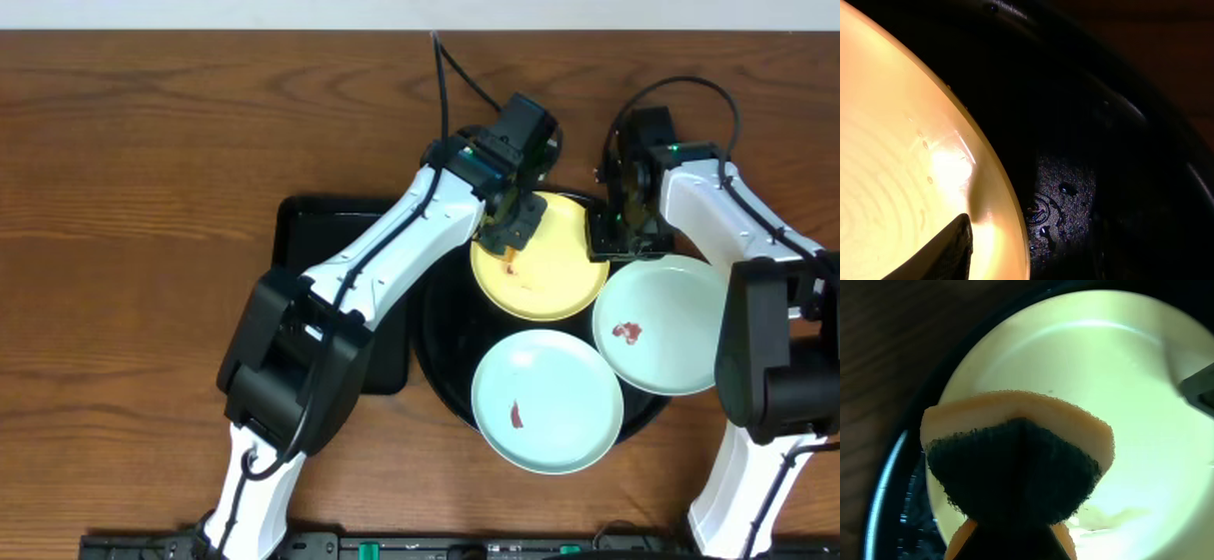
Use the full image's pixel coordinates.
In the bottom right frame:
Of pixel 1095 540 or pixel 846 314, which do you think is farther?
pixel 1095 540

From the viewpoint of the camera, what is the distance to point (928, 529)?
0.16 metres

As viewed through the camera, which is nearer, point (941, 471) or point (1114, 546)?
point (941, 471)

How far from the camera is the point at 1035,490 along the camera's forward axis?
6.7 cm

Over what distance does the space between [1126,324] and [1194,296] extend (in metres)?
0.05

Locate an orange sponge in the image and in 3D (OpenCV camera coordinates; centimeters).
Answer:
(1016, 458), at (-0.3, 0.9, 6.6)

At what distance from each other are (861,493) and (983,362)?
0.351ft

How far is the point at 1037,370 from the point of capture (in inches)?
6.41

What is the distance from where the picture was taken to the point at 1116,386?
6.69 inches

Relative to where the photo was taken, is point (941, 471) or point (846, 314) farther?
point (846, 314)

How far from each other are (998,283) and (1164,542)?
0.19m

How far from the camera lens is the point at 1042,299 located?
0.15m

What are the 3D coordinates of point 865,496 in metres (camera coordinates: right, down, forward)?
(-0.097, 0.046, 0.161)

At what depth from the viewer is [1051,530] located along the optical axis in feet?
0.23

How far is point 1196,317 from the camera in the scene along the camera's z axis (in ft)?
0.57

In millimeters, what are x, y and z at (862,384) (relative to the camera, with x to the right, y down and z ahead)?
(-95, -21, 156)

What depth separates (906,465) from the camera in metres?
0.15

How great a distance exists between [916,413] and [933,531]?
0.07m
